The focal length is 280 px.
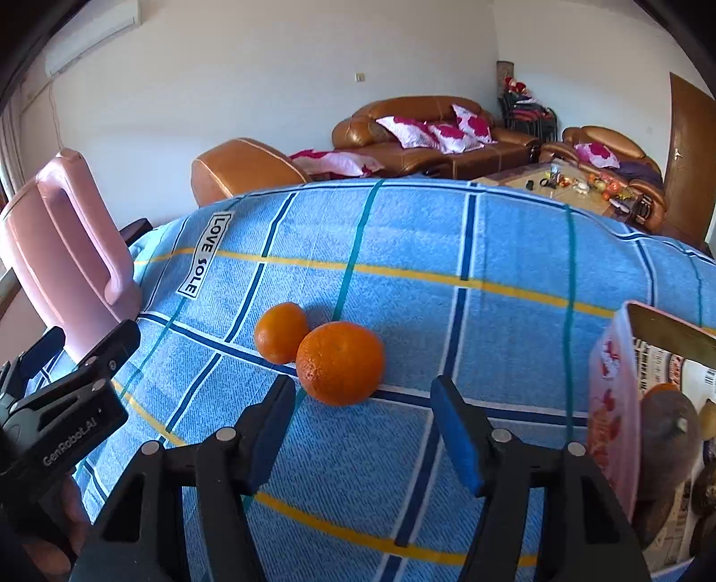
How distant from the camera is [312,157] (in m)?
1.171

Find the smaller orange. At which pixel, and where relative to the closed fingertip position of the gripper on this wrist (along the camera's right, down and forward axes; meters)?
(281,331), offset (-0.048, -0.022, 0.029)

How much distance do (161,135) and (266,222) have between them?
1.996 meters

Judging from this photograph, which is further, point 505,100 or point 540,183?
point 505,100

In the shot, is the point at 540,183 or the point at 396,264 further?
the point at 540,183

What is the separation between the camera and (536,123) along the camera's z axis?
7.253 feet

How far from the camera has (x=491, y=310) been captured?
0.520 ft

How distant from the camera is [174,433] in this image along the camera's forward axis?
136 mm

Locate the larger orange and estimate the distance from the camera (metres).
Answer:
(340, 363), 0.128 metres

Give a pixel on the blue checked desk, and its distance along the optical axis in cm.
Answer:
[448, 251], 17.4 cm

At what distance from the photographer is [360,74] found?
1766 mm

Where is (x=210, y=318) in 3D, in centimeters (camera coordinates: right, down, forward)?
(-12.5, 0.8, 20.3)

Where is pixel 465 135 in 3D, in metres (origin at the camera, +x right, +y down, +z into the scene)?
(0.889, -1.463, 1.879)

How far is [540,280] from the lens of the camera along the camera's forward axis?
151mm

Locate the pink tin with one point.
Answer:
(613, 403)

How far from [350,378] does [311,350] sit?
0.077ft

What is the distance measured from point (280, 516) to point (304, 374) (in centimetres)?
7.6

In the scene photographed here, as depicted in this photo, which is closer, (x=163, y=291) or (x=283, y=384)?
(x=283, y=384)

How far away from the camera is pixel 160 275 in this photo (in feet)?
0.843

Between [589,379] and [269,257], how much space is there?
0.247 m

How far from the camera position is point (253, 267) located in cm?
21.5
